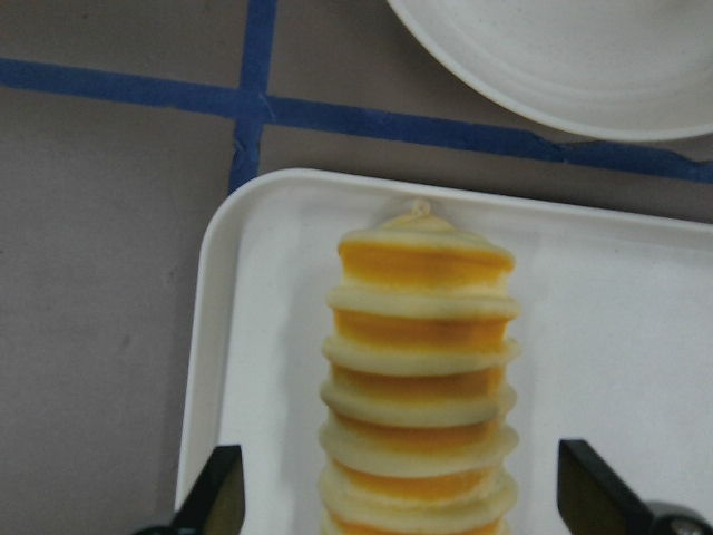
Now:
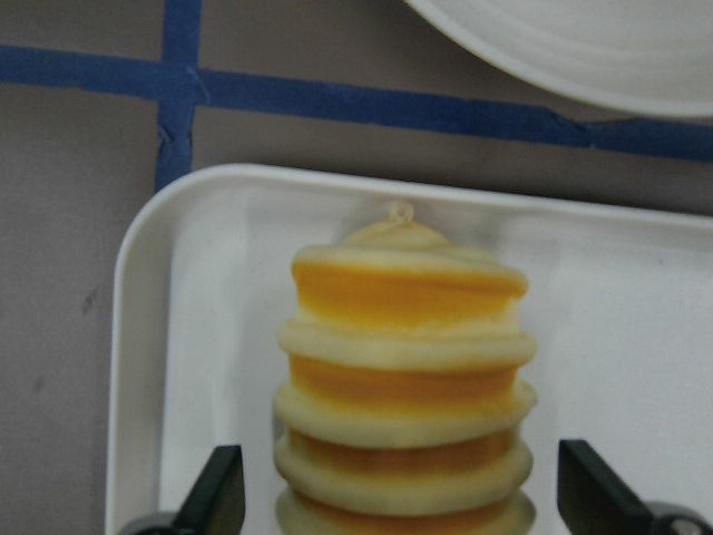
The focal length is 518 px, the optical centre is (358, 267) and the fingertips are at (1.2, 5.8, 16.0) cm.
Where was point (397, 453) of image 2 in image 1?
[418, 381]
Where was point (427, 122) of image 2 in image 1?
[440, 140]
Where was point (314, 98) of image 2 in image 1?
[355, 120]
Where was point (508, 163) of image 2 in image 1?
[502, 172]
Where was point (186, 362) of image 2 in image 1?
[247, 324]
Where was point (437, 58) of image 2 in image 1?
[448, 92]
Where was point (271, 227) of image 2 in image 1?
[318, 218]
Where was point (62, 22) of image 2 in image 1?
[164, 57]
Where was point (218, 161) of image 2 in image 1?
[282, 166]
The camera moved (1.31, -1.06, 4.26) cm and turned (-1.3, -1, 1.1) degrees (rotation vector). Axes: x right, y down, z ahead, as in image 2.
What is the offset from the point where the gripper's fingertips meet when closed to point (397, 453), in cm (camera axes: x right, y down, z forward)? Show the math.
Match in image 1: (418, 381)
Lens distortion: small
Without the rotation = (418, 381) rotated by (1.3, 1, -1.1) degrees = (429, 368)
Shift in y = 368 − 453 = -85 px
Pixels from centre = 368 − 267 = 101 px
Depth = (focal length × move down − pixels from centre × move ahead) / shift = (518 × (-1.06) − 101 × 4.26) / (-85) = (-549.08 − 430.26) / (-85) = -979.34 / (-85) = 11.5 cm
Right of the camera = (x − centre x) × depth / focal length = (397 − 358) × 11.5 / 518 = 0.9 cm
Down from the camera = (y − centre y) × depth / focal length = (453 − 267) × 11.5 / 518 = 4.1 cm
From the fingertips = (right, down, depth) − fingertips = (0.9, 4.1, 11.5) − (1.2, 5.8, 16.0) = (-0.3, -1.7, -4.5) cm
Between the fingers? no
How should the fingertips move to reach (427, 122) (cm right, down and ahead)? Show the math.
Match in image 1: (440, 140)
Lens distortion: small
Without the rotation = (440, 140) rotated by (1.3, 1, -1.1) degrees = (447, 125)
Shift in x = 447 − 427 = 20 px
Pixels from centre = 447 − 358 = 89 px
Depth = (focal length × move right − pixels from centre × move ahead) / shift = (518 × 1.31 − 89 × 4.26) / 20 = (678.58 − 379.14) / 20 = 299.44 / 20 = 15.0 cm
Right of the camera = (x − centre x) × depth / focal length = (427 − 358) × 15.0 / 518 = 2.0 cm
Down from the camera = (y − centre y) × depth / focal length = (122 − 267) × 15.0 / 518 = -4.2 cm
From the fingertips = (right, down, depth) − fingertips = (2.0, -4.2, 15.0) − (1.2, 5.8, 16.0) = (0.8, -10.0, -1.0) cm
Between the fingers? no
